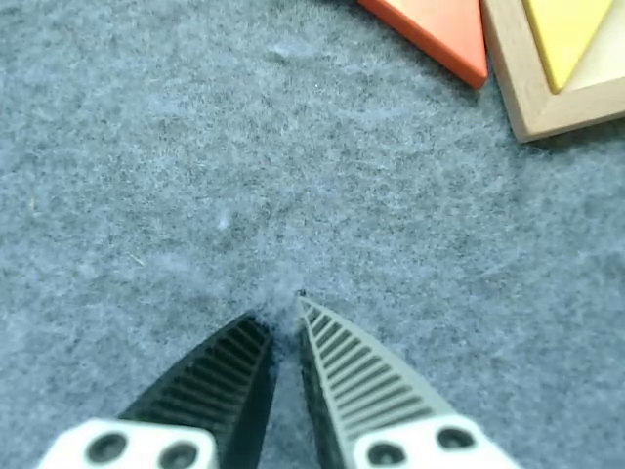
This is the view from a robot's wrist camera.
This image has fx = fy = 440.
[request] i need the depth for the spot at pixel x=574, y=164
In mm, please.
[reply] Around 129 millimeters.
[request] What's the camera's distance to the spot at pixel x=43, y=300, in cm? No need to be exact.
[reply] Around 14 centimeters.
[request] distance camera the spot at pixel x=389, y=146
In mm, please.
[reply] Around 134 millimeters.
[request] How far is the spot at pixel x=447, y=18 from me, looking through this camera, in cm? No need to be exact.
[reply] Around 13 centimeters.
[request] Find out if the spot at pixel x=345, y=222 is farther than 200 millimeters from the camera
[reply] No.
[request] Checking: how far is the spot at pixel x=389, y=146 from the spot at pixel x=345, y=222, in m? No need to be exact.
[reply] Around 0.03 meters.
